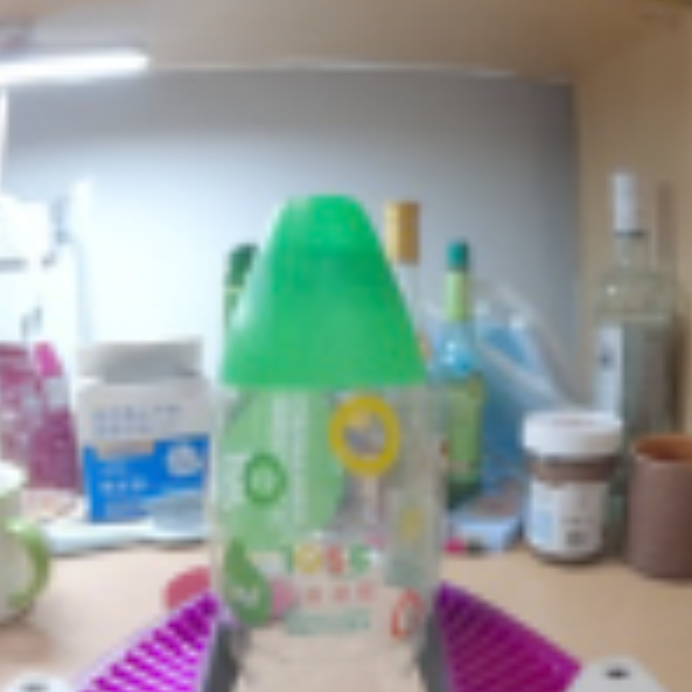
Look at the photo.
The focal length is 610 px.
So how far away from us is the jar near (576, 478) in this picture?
418 mm

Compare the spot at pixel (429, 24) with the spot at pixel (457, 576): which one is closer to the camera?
The spot at pixel (457, 576)

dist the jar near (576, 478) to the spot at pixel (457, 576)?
112 mm

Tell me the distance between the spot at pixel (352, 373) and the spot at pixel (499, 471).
513 mm

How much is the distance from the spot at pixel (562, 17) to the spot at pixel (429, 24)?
124 mm

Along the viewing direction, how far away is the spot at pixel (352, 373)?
114 mm

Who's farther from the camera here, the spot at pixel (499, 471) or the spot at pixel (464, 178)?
The spot at pixel (464, 178)

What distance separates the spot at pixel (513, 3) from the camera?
450 mm

